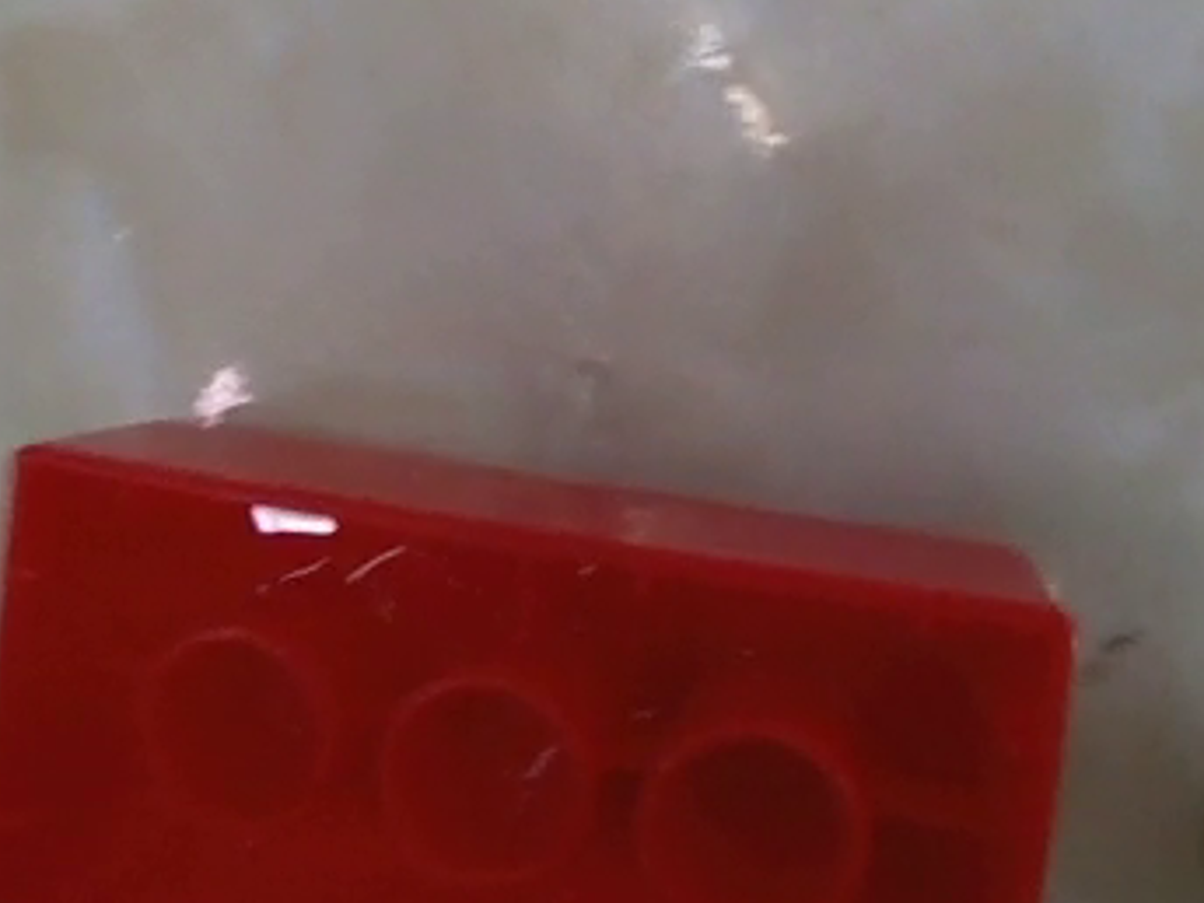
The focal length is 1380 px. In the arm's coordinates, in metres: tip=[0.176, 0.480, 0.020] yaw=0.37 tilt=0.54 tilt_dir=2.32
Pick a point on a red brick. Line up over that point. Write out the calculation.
Red brick: pixel (491, 705)
Where the gripper would land: (569, 783)
Gap right in the image ≈ -0.002 m
Gap up in the image ≈ 0.008 m
Image right, in the arm's axes = (cos(yaw), sin(yaw)) = (cos(0.37), sin(0.37)) = (0.932, 0.362)
Image up, in the arm's axes = (-sin(yaw), cos(yaw)) = (-0.362, 0.932)
Move = gap right · image right + gap up · image up = -0.002 · (0.932, 0.362) + 0.008 · (-0.362, 0.932) = (-0.005, 0.007) m
Target = tip + move = (0.176, 0.480) + (-0.005, 0.007) = (0.171, 0.487) m
Length of the move = √((-0.005)² + 0.007²) = 0.009 m
Lined up before moving (within 0.02 m)? 0.009 < 0.02, so yes
